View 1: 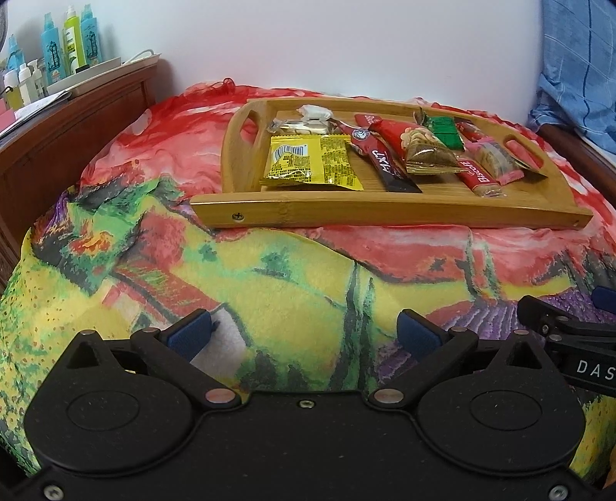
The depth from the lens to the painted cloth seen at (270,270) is 0.174 meters.
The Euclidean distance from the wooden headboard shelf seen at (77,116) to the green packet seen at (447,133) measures 0.509 meters.
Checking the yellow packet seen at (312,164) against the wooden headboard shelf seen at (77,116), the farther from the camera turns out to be the wooden headboard shelf.
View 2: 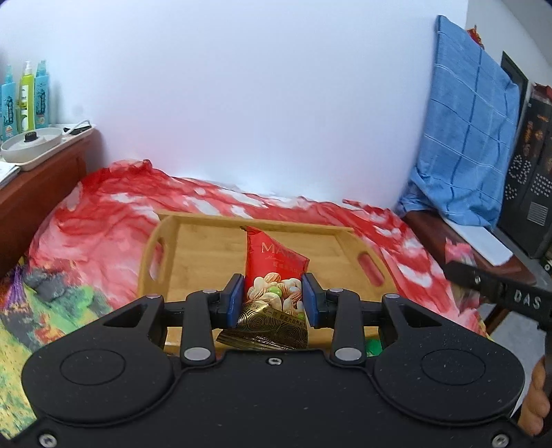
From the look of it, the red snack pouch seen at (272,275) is 0.147 meters from the camera.
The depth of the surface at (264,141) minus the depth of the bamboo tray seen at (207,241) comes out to 0.253 meters.
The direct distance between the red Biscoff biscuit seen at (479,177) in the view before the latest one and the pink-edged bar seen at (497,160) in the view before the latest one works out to 0.046 meters.
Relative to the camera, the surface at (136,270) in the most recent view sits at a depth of 0.325 meters.
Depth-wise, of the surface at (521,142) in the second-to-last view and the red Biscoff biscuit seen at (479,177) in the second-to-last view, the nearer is the red Biscoff biscuit seen at (479,177) in the second-to-last view.
